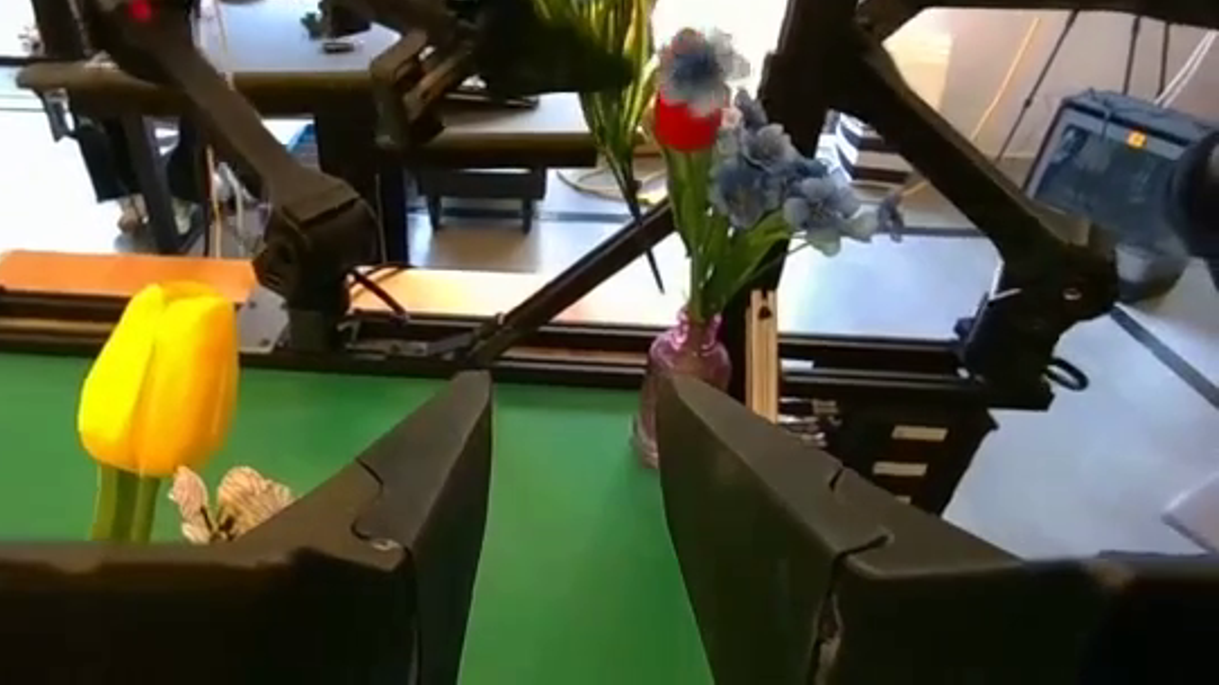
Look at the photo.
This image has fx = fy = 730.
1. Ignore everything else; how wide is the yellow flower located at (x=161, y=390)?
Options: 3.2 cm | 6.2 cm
3.2 cm
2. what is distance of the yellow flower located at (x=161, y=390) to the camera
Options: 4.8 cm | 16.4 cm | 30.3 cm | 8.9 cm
16.4 cm
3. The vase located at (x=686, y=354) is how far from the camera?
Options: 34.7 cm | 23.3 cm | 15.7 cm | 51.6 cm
51.6 cm
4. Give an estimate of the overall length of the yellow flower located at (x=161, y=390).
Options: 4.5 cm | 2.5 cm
4.5 cm
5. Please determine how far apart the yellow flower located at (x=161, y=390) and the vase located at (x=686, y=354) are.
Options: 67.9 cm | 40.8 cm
40.8 cm
